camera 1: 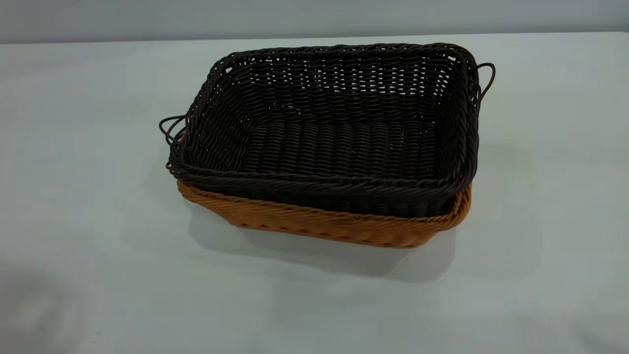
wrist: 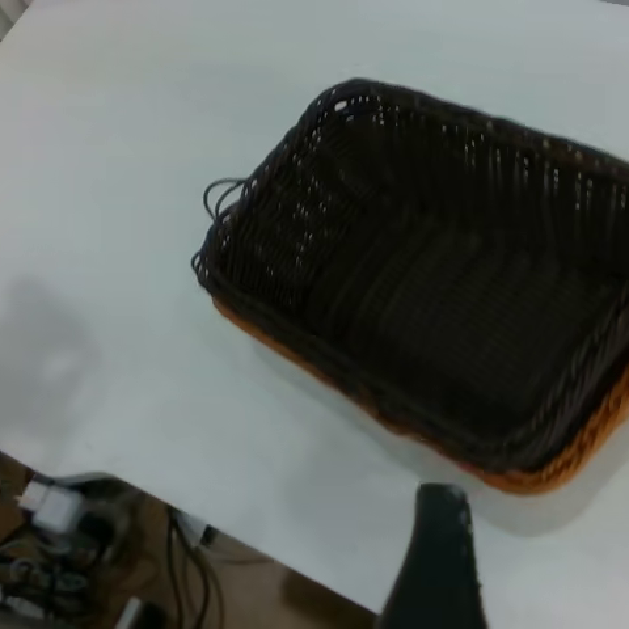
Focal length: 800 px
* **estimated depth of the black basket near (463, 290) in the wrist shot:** 24in
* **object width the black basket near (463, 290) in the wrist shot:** 8in
